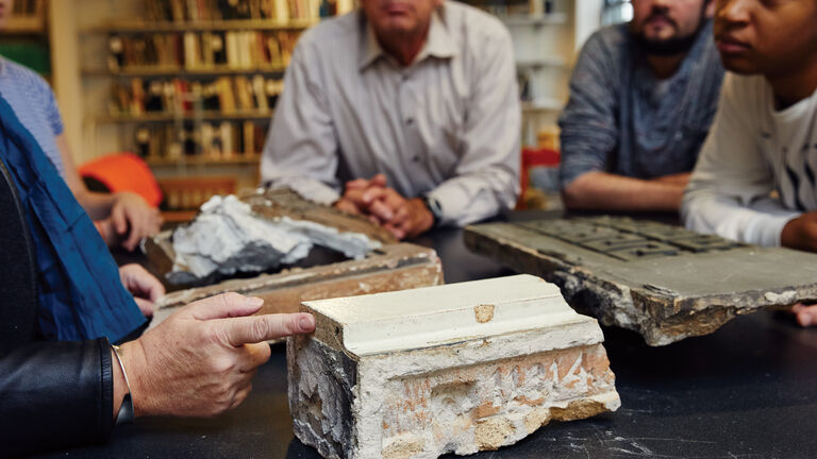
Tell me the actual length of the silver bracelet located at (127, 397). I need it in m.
around 0.08 metres
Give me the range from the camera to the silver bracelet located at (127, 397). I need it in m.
around 0.99 metres
